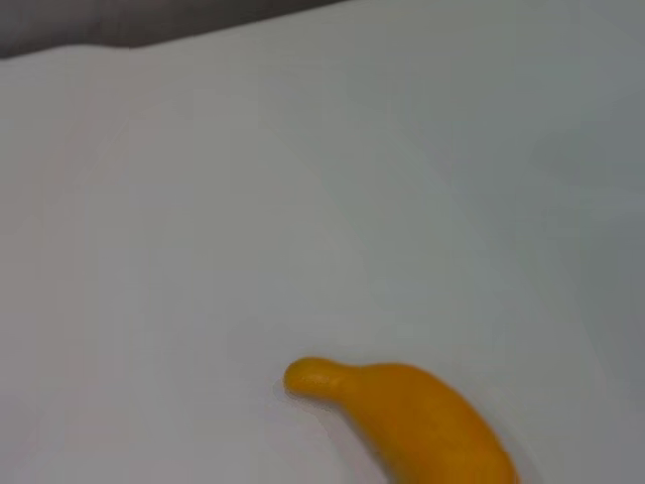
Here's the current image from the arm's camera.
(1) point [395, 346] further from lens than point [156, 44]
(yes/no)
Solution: no
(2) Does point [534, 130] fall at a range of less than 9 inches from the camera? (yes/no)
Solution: no
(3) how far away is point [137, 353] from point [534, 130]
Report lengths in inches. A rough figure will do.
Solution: 10 inches
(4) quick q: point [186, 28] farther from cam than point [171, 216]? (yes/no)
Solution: yes
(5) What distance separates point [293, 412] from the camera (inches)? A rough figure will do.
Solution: 10 inches
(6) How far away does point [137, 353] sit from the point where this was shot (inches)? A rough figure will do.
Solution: 11 inches
